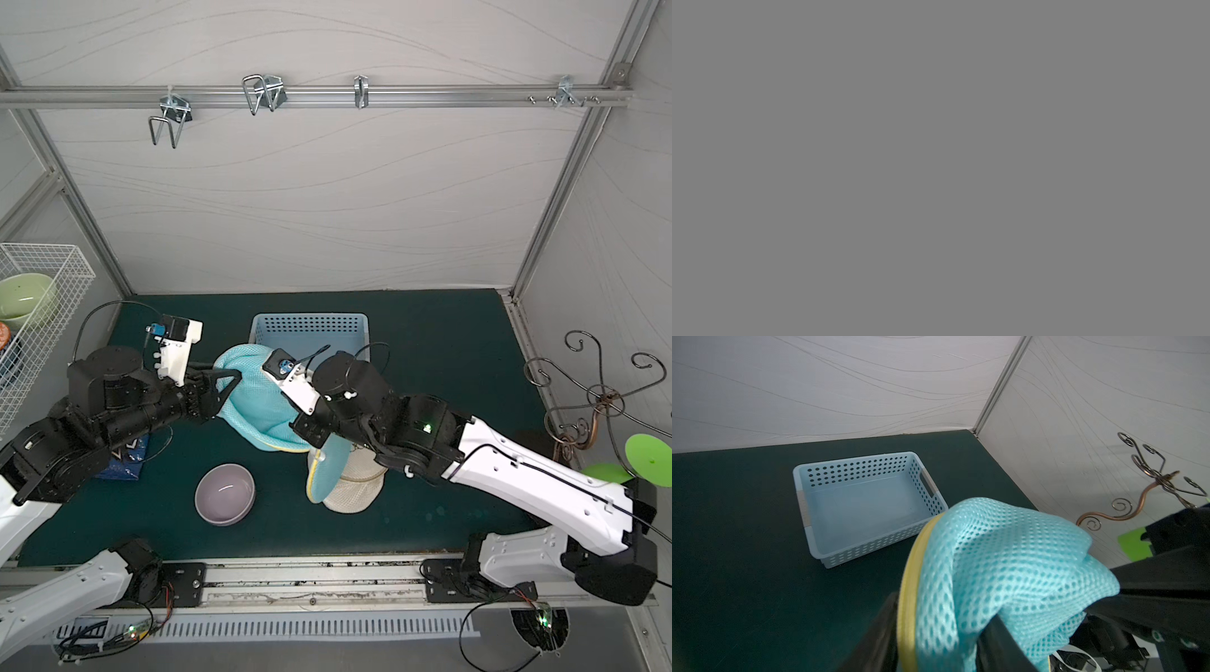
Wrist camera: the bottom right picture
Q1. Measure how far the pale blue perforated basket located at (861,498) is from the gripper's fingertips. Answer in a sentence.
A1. I'd put it at 433 mm.

